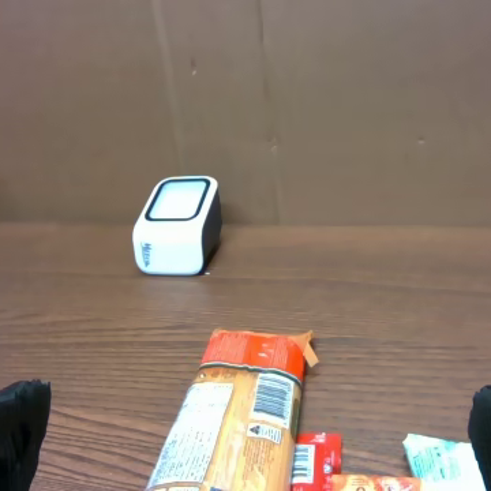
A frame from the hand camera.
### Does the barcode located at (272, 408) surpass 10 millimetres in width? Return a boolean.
true

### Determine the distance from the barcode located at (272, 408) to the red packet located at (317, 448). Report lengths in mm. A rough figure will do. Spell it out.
thirty-nine millimetres

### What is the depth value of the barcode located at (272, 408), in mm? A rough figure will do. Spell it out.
two hundred ninety-nine millimetres

